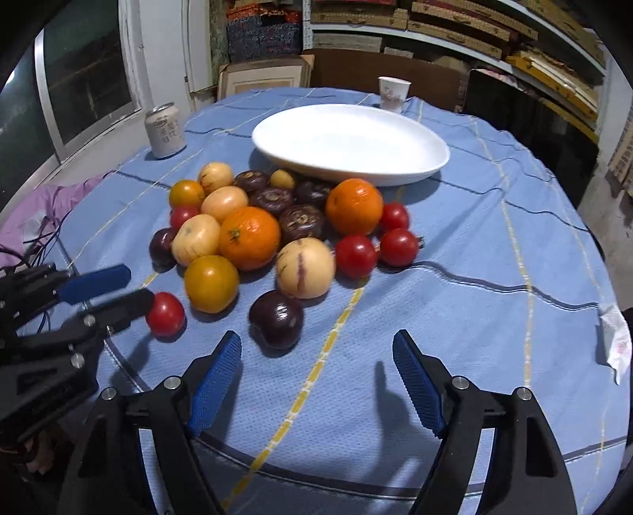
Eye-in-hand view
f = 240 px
The dark plum at column 277, row 319 to pixel column 304, row 100, how far in centimeters?
=> 58.6 cm
Pixel column 207, row 81 to pixel column 208, row 379, how far in centimeters?
=> 183.0 cm
Pixel column 496, row 134 to pixel column 197, row 366, how far in centimeters?
=> 78.2 cm
Pixel column 219, row 261 to pixel column 136, row 385, how far in centimeters?
=> 10.5 cm
distance camera pixel column 496, row 134
Answer in centimeters.
=> 46.1 cm
What distance separates pixel column 207, row 81 from the camera in centimeters?
=> 114.6 cm
